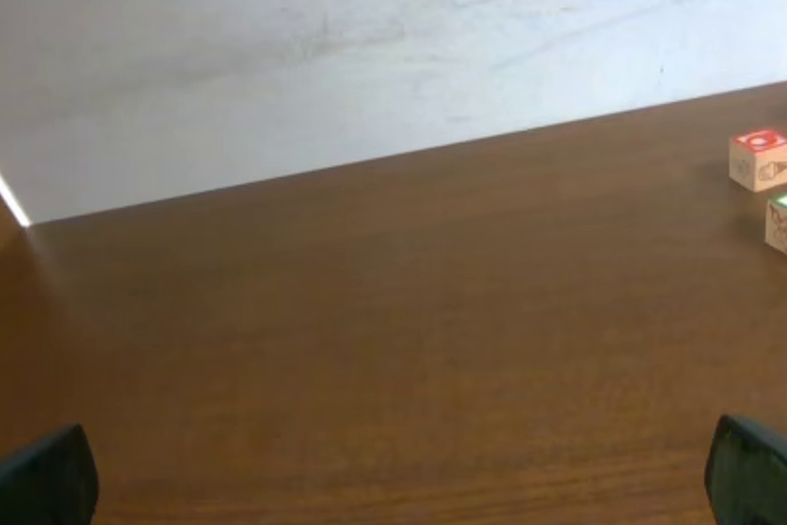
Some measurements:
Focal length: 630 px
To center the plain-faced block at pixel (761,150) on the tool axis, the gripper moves 238 millimetres right and 62 millimetres down.
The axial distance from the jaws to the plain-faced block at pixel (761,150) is 328 millimetres.
